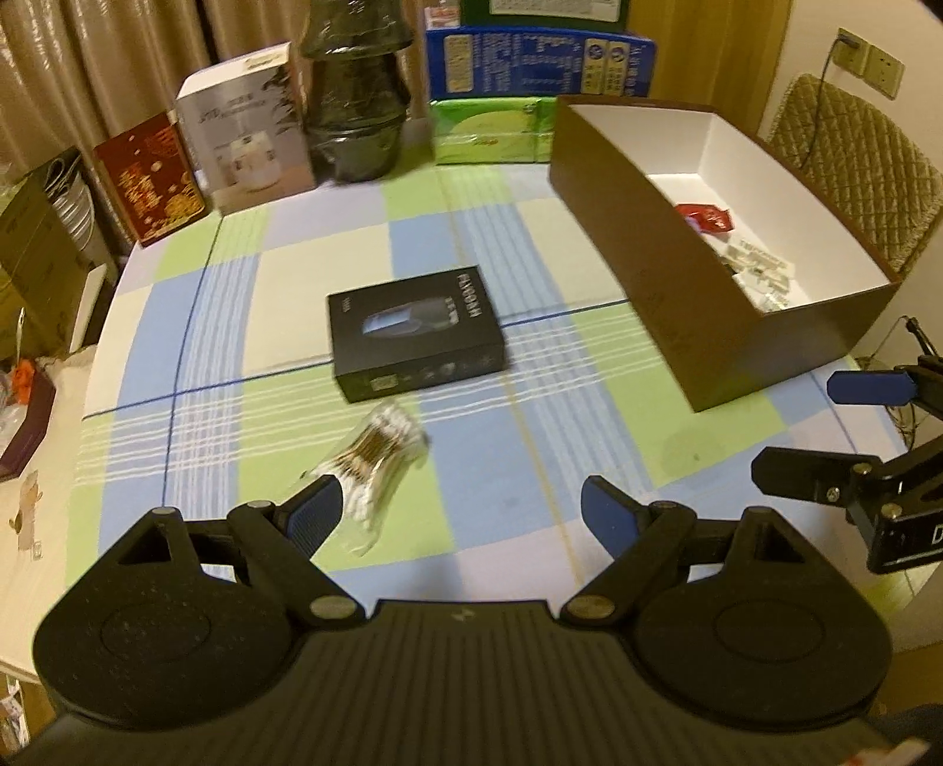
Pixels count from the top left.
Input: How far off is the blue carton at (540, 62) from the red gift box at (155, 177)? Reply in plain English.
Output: 483 millimetres
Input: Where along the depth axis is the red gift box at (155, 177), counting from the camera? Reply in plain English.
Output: Roughly 400 millimetres from the viewpoint.
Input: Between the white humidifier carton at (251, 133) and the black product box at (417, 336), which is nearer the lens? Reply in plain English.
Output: Closer: the black product box
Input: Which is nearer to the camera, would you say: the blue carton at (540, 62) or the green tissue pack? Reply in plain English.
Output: The blue carton sits closer.
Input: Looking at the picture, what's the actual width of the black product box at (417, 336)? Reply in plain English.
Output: Maybe 124 millimetres.
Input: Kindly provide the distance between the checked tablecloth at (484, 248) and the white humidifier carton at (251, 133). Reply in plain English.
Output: About 310 millimetres.
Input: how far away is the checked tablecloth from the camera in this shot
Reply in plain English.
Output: The depth is 432 millimetres.
